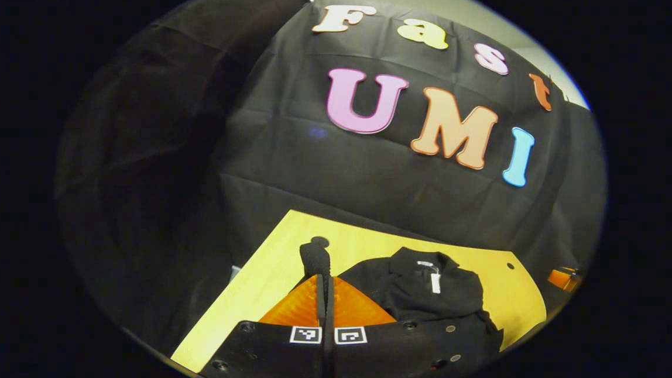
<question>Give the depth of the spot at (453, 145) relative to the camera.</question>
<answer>That's 59.5 centimeters.</answer>
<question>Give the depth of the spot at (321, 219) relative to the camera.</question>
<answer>That's 60.3 centimeters.</answer>
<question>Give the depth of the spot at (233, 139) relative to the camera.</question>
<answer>That's 75.6 centimeters.</answer>
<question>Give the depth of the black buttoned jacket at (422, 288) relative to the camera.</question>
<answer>That's 33.4 centimeters.</answer>
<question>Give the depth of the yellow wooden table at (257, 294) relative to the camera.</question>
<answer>That's 27.2 centimeters.</answer>
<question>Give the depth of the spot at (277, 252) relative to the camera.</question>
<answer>That's 40.5 centimeters.</answer>
